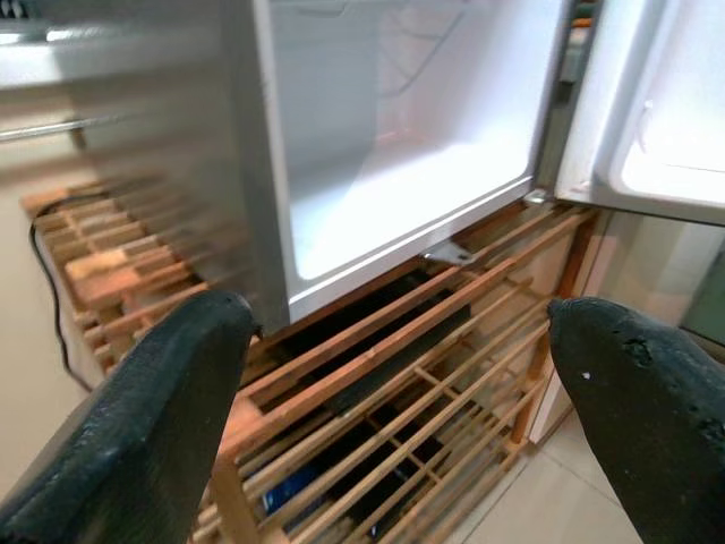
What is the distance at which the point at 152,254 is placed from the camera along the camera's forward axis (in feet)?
1.495

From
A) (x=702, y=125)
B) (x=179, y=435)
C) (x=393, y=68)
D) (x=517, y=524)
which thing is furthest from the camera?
(x=517, y=524)

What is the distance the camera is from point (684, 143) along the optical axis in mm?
483

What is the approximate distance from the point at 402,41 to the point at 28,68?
44.1 cm

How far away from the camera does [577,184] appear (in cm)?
53.2

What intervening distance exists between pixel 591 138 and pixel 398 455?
40.2 centimetres

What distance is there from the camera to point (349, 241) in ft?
1.374

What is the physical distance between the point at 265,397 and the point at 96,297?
0.638 feet

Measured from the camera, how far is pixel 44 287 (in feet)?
2.010

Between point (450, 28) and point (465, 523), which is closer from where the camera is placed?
point (450, 28)

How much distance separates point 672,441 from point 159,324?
0.268 feet

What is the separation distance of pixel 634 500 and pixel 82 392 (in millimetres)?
790

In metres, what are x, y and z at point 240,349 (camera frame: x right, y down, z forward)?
(-0.024, 0.017, 0.094)

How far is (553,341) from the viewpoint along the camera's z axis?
10.1 cm

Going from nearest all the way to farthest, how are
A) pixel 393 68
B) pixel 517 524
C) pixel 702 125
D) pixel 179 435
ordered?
pixel 179 435, pixel 702 125, pixel 393 68, pixel 517 524

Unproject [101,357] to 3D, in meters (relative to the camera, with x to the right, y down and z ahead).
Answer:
(-0.255, 0.089, 0.453)

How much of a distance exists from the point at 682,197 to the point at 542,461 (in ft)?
2.160

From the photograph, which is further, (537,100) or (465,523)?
(465,523)

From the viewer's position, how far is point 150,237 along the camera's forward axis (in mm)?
481

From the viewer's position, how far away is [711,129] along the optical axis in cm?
46.3

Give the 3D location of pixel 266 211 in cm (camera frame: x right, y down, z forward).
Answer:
(-6.3, -3.8, 31.1)

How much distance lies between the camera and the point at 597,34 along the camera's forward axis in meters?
0.454
